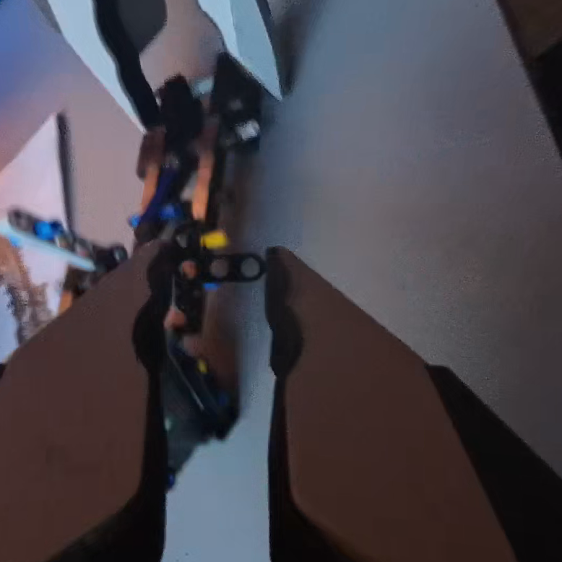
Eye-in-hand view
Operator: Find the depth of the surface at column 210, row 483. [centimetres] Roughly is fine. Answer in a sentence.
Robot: As far as I can tell, the surface at column 210, row 483 is 22 cm from the camera.
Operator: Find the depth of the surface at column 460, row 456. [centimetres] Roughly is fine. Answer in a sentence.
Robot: As far as I can tell, the surface at column 460, row 456 is 8 cm from the camera.
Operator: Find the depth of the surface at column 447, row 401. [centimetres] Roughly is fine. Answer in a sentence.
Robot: As far as I can tell, the surface at column 447, row 401 is 9 cm from the camera.
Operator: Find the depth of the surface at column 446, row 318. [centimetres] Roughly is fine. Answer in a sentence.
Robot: As far as I can tell, the surface at column 446, row 318 is 18 cm from the camera.
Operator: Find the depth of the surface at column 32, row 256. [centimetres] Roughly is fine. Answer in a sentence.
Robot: As far as I can tell, the surface at column 32, row 256 is 33 cm from the camera.
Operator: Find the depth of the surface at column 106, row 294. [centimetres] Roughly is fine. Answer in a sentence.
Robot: As far as I can tell, the surface at column 106, row 294 is 11 cm from the camera.
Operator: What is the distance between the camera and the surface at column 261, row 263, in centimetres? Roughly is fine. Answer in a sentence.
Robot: The camera sees the surface at column 261, row 263 at a depth of 17 cm.
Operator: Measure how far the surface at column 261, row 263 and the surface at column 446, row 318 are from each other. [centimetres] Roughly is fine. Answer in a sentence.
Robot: The surface at column 446, row 318 lies at a distance from the surface at column 261, row 263 of about 6 cm.
